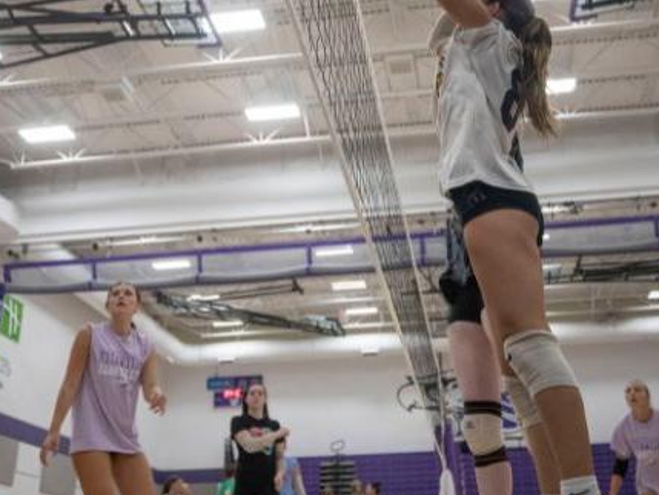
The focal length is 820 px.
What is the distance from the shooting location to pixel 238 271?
15.0 meters

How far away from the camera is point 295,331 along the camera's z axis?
1015 inches

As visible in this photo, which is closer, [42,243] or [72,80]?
[72,80]

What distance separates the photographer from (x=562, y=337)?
24.6m

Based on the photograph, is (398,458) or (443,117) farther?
(398,458)

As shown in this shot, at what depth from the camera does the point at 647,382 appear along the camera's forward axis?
25.0 m

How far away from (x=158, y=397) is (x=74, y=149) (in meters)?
11.9

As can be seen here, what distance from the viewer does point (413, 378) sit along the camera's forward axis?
45.0ft

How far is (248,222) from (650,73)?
25.0 feet

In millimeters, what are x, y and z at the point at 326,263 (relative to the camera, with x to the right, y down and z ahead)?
(-73, 266, 14697)

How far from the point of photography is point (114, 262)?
1543cm

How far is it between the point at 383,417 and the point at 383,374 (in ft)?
4.16

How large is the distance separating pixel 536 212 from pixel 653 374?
24.4 meters

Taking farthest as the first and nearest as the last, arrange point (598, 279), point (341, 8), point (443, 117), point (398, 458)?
point (398, 458) → point (598, 279) → point (341, 8) → point (443, 117)

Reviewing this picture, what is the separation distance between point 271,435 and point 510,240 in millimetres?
5465

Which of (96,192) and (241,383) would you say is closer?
(96,192)

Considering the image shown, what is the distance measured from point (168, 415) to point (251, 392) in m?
18.9

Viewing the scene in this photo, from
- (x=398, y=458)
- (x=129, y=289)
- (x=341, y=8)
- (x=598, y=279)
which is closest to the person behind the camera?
(x=129, y=289)

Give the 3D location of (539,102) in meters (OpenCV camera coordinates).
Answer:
(0.80, -0.56, 3.17)

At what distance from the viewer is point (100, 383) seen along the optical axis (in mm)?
4908

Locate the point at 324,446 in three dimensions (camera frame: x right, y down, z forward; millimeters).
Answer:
(-186, 5920, 25543)

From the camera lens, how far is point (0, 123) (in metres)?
15.2

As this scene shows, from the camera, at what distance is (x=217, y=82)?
1417cm
